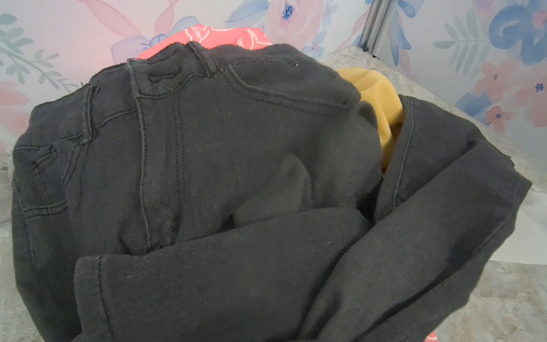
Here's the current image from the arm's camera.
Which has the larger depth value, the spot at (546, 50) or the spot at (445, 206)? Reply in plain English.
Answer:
The spot at (546, 50) sits farther back.
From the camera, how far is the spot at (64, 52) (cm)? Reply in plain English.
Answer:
38.0 centimetres.
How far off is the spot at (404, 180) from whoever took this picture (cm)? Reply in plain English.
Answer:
It's 27.3 centimetres away.
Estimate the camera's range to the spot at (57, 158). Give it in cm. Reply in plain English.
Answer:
Looks like 24.3 centimetres.
